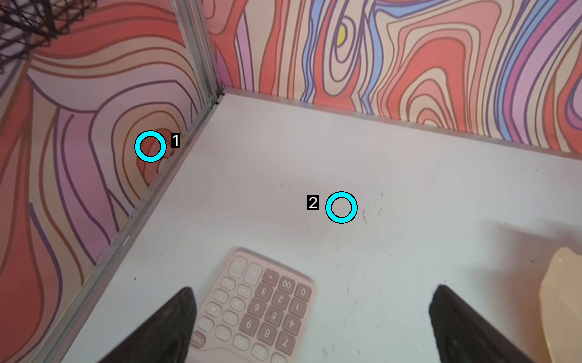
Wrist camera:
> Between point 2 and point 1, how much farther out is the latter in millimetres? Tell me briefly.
Around 60 mm, I think.
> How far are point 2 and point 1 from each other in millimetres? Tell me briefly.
Approximately 339 mm.
